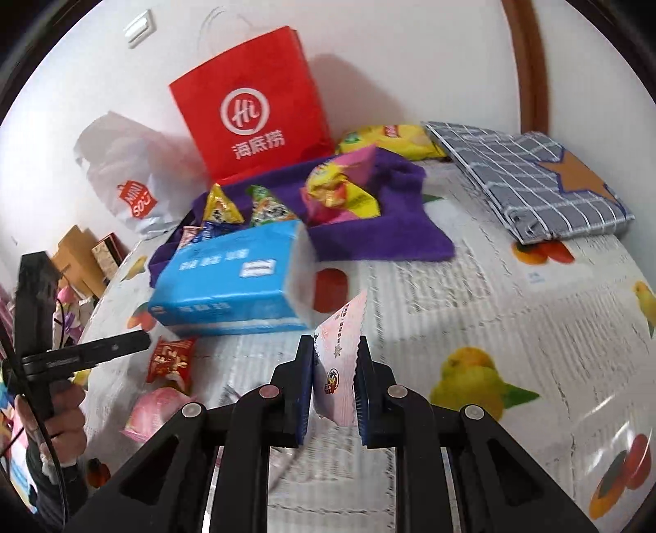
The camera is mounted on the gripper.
- Depth estimate for the thin pale pink snack packet at pixel (340, 360), please. Give it in inches. Number only.
= 3.8
- Give me the range from the camera to the grey checked cloth at pixel (532, 176). Give it in inches. Number only.
= 9.8
- farther from camera: the tabletop at pixel (471, 287) or the yellow chip bag at pixel (389, 138)?
= yellow chip bag
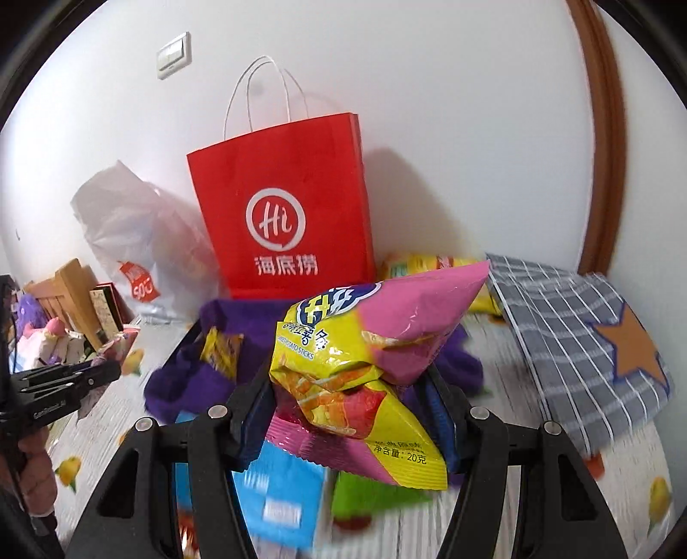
- Depth estimate for the worktop at pixel (507, 357), please. Give it in inches. Number only.
= 11.0
- Give me the range from the camera to point (295, 264). Give it in inches. Number only.
= 13.5
- farther from camera: point (183, 163) or point (520, 143)?
= point (183, 163)
